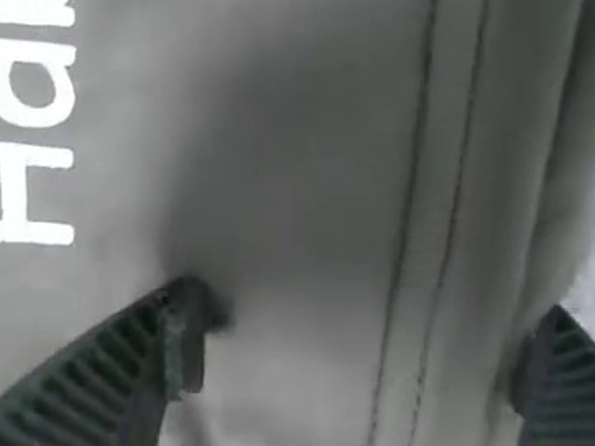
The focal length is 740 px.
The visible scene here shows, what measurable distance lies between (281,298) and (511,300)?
4.0 cm

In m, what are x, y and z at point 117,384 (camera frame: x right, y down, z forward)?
(-0.025, 0.022, 0.103)

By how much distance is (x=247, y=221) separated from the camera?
0.129 meters

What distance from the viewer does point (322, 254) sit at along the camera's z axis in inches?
5.14

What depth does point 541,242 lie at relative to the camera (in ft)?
0.427

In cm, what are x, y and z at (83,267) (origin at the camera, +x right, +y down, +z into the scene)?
(-3.9, 0.8, 13.2)

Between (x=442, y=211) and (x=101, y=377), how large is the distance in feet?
0.202

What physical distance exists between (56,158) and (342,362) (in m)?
0.063

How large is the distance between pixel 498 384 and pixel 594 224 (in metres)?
0.033

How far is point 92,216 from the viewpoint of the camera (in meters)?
0.129

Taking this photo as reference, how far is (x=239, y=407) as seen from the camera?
140 millimetres

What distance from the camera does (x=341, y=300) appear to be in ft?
0.438

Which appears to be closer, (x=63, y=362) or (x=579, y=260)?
(x=63, y=362)

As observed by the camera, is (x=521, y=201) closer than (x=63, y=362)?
No

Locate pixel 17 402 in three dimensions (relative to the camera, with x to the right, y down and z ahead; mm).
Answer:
(-36, 23, 95)

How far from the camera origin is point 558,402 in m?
0.103

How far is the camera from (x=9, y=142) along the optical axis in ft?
0.406

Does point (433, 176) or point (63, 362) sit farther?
point (433, 176)

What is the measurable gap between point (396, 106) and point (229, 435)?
2.73 inches

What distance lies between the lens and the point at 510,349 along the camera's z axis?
0.135 meters

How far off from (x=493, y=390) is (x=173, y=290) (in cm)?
6.0
